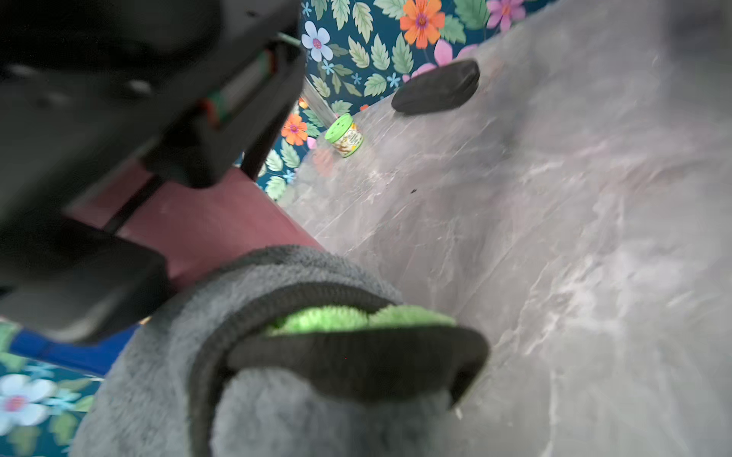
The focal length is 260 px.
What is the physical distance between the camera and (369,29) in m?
0.552

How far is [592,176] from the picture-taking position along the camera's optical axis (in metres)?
0.192

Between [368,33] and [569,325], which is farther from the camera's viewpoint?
[368,33]

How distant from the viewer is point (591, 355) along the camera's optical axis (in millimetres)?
140

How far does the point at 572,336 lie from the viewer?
0.149 m

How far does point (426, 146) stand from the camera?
36.6 cm

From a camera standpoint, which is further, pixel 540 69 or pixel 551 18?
pixel 551 18

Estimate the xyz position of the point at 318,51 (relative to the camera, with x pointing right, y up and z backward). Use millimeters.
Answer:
(-91, 427, -652)

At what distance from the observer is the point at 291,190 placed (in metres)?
0.672

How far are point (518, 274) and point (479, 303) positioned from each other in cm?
3.4

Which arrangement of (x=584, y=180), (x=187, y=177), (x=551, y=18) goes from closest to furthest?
(x=187, y=177)
(x=584, y=180)
(x=551, y=18)

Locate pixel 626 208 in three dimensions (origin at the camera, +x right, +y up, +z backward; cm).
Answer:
(17.8, 1.3, -16.7)

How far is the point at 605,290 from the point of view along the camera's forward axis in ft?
0.494

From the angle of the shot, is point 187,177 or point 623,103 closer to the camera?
point 187,177

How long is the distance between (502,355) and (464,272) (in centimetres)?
6.7

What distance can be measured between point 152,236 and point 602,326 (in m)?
0.217

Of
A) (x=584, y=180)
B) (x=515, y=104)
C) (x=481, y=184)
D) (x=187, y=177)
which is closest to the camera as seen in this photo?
(x=187, y=177)

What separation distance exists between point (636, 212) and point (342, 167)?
0.432 meters

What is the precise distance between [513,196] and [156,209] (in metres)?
0.253

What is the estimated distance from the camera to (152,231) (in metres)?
0.079

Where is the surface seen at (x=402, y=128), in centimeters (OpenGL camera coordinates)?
(8.4, 16.6, -44.5)

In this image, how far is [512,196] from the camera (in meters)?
0.227

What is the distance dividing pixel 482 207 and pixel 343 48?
557 millimetres
